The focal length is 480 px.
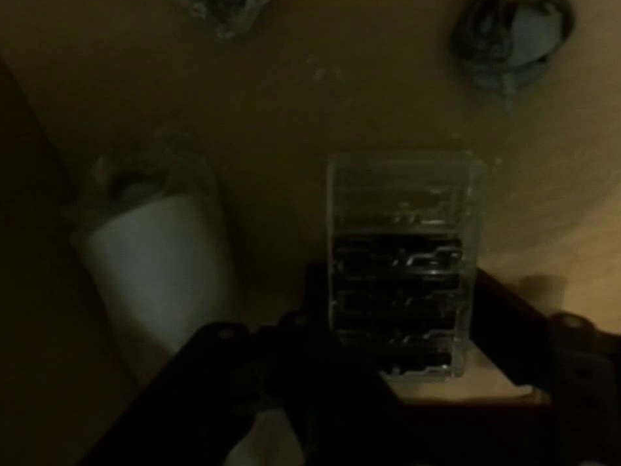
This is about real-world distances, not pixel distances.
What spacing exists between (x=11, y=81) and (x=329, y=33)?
0.302 feet

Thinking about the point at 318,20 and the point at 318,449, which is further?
the point at 318,20

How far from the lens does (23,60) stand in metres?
0.139

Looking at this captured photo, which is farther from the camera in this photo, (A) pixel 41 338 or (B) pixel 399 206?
(B) pixel 399 206

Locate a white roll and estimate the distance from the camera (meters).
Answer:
(155, 265), 0.129 meters

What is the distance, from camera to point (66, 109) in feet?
0.472

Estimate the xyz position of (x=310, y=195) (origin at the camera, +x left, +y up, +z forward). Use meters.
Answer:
(0.000, 0.012, 0.148)

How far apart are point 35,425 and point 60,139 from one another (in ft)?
0.271

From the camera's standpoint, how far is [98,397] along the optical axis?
0.137 meters

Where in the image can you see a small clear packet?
[227, 12]

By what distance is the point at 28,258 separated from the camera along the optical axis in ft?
0.410

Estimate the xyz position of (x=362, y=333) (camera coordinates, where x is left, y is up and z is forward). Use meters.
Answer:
(-0.016, -0.031, 0.149)

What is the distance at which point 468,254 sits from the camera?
0.473ft

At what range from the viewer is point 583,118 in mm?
134

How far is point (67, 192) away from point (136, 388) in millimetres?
66

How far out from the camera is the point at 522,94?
13.3 cm

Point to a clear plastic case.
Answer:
[403,259]

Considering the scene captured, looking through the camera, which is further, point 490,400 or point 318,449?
point 490,400

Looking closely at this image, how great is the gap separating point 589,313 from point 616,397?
74mm

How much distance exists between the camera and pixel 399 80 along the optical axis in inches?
5.29
